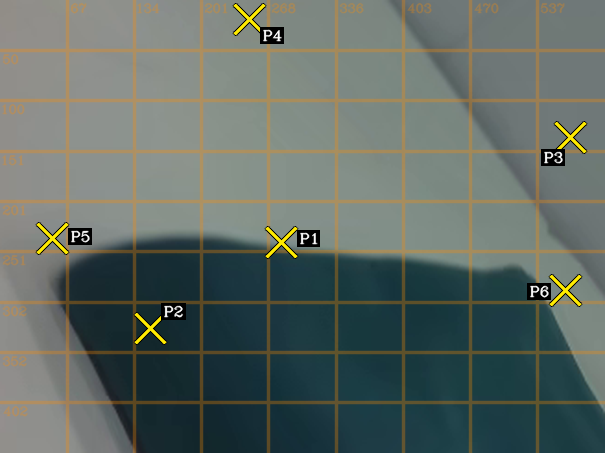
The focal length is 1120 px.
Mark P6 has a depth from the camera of 744mm.
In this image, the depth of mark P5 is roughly 331mm.
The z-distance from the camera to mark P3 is 865mm.
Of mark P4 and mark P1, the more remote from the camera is mark P4.
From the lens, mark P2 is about 313mm away.
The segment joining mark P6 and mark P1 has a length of 349mm.
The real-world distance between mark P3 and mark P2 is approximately 614mm.
